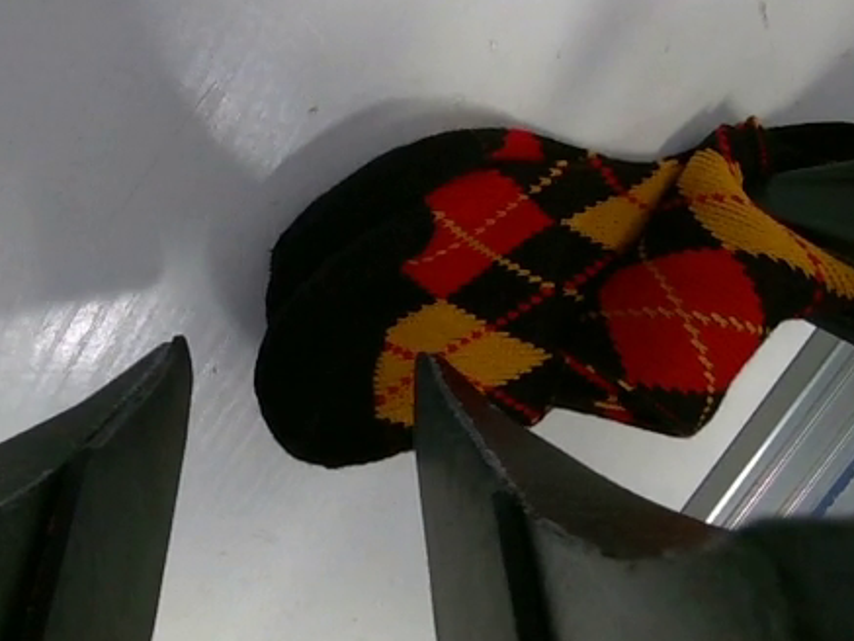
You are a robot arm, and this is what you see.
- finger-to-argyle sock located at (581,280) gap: 8.8 centimeters
